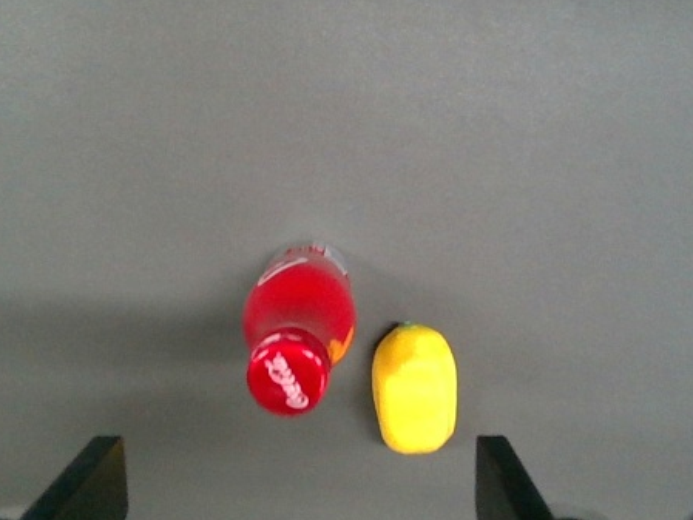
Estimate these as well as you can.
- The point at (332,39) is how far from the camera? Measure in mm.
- 355 mm
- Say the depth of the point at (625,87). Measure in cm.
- 36.8 cm
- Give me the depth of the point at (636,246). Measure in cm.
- 38.3 cm
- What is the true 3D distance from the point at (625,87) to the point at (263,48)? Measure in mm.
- 225 mm
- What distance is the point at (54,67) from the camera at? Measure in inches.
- 13.8 in
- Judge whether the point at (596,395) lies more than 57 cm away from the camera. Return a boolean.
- false
